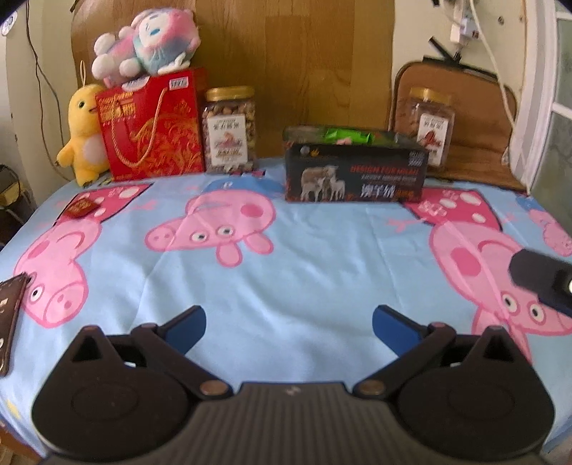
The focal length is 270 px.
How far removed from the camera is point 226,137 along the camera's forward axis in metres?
0.415

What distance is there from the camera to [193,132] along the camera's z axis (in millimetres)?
415

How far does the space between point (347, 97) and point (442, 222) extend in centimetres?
35.0

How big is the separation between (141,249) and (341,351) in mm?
245

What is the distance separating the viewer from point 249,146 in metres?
0.437

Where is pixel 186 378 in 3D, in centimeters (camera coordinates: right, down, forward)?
(-3.0, 3.7, 6.3)

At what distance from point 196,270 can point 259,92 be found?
424mm

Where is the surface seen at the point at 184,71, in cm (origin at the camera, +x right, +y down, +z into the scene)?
(-18.0, -29.0, 34.4)

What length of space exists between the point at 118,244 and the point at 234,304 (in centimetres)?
18.6

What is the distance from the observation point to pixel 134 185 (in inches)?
16.72

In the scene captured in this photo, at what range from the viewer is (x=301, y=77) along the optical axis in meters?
0.475

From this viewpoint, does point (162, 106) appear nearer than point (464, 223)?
No

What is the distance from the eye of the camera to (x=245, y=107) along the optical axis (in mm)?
402

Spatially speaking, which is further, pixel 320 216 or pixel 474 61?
pixel 474 61

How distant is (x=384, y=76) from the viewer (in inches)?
18.32

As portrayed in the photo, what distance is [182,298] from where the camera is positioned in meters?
0.224

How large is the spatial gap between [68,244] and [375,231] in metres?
0.421

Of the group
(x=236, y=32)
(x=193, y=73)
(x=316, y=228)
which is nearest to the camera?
(x=316, y=228)

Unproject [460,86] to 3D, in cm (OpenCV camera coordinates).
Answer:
(38.5, -36.9, 43.9)

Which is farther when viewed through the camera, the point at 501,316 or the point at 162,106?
the point at 162,106

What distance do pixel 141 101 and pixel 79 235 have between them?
0.251 meters

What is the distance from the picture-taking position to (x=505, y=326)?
0.191 metres

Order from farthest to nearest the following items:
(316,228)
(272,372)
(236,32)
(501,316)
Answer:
(236,32) > (316,228) > (501,316) > (272,372)
